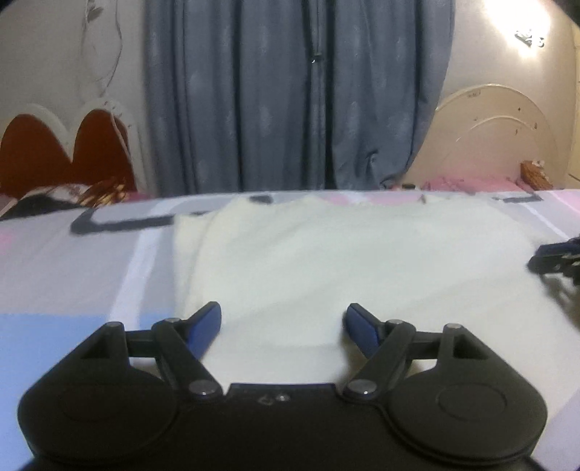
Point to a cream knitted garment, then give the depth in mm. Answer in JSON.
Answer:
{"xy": [344, 261], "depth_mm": 202}

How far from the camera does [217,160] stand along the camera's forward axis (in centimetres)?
103.6

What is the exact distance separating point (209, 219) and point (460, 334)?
230mm

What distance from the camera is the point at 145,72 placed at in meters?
0.856

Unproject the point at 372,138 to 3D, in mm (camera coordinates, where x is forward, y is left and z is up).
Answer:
(1037, -375, 464)

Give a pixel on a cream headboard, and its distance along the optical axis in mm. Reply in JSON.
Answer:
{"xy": [497, 138], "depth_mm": 1135}

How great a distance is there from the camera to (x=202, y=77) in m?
0.847

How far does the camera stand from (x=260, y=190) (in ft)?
3.785

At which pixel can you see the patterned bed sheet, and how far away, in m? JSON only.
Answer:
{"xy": [73, 261], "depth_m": 0.200}

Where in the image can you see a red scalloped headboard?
(54, 152)

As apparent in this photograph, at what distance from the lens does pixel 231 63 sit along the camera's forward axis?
84.4 cm

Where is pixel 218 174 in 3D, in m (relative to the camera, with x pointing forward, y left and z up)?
(1.065, 0.271, 0.305)

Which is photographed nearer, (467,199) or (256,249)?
(256,249)

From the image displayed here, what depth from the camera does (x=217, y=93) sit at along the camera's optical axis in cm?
89.9

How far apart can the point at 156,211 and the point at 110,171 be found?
101.0 cm

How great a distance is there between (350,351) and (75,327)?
0.183m

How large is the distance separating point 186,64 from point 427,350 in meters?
1.108

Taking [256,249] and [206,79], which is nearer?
[256,249]

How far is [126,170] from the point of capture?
3.340ft

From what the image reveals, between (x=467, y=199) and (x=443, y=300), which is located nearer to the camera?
(x=443, y=300)

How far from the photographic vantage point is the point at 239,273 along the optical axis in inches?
7.53
